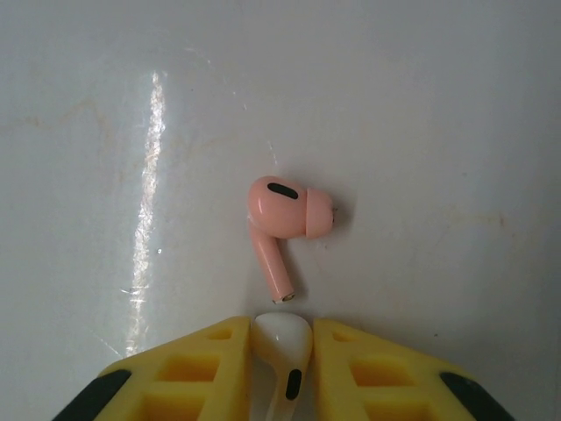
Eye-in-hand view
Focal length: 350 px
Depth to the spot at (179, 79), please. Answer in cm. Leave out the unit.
9.6

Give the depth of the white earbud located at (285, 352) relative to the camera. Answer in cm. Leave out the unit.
8.1

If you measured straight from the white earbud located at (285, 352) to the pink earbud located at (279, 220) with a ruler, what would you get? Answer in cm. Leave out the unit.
3.1

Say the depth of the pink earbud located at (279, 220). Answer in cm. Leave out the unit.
8.3

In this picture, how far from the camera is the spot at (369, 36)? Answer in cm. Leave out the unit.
8.9

